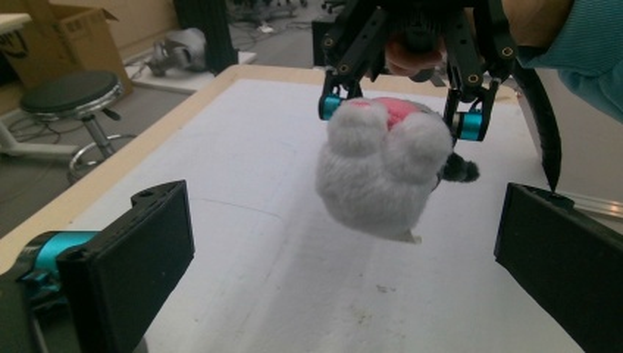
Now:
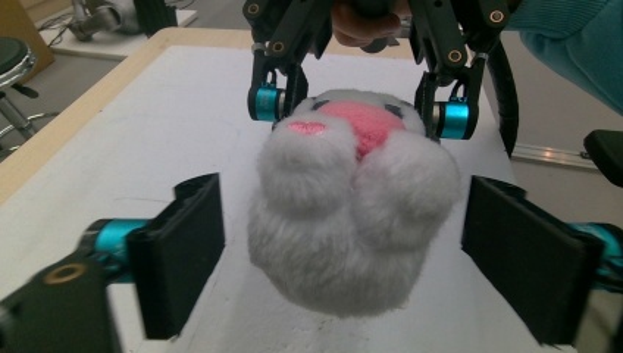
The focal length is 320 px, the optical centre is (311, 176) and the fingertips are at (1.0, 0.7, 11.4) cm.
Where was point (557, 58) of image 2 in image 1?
[591, 93]
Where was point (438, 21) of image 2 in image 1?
[462, 54]
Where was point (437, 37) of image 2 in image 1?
[461, 65]
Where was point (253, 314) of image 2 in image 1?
[300, 302]
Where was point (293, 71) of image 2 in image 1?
[352, 85]
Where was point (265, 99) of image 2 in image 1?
[331, 104]
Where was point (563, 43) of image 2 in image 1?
[596, 80]
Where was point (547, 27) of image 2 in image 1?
[579, 66]
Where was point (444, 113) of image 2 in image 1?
[463, 120]
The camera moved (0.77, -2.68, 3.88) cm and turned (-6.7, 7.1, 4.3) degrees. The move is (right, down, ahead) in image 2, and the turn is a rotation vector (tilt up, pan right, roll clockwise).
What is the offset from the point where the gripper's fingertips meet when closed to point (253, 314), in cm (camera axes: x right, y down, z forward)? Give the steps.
In image 1: (300, 302)
Lens distortion: small
Corrected for the turn = (300, 302) rotated by (6.7, -7.1, -4.3) degrees = (269, 263)
Disparity in y = 263 - 314 = -51 px
Pixels from centre = 263 - 176 = 87 px
Depth = (focal length × move down - pixels from centre × move ahead) / disparity = (320 × (-2.68) - 87 × 3.88) / (-51) = (-857.6 - 337.56) / (-51) = -1195.16 / (-51) = 23.4 cm
Right of the camera = (x - centre x) × depth / focal length = (253 - 311) × 23.4 / 320 = -4.2 cm
Down from the camera = (y - centre y) × depth / focal length = (314 - 176) × 23.4 / 320 = 10.1 cm
Offset = (right, down, depth) - fingertips = (-4.2, 10.1, 23.4) - (1.0, 0.7, 11.4) = (-5.2, 9.4, 12.0) cm
Would closing now pinch that exact spot? no
